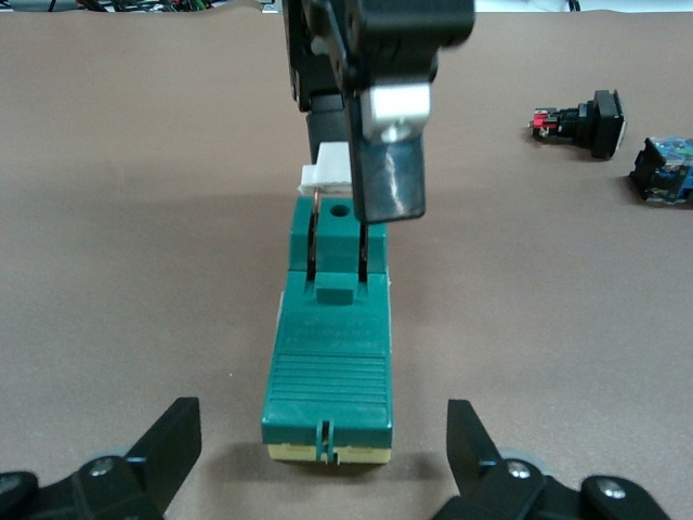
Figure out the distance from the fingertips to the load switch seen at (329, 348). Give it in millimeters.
~35 mm

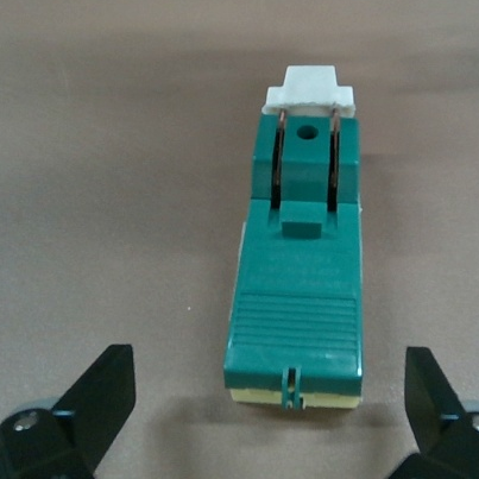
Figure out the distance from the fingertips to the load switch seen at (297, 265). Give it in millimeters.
~41 mm

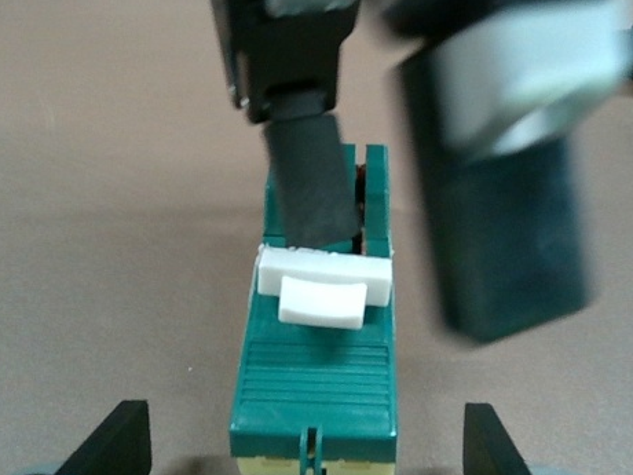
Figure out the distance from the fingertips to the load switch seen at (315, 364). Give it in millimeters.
~34 mm

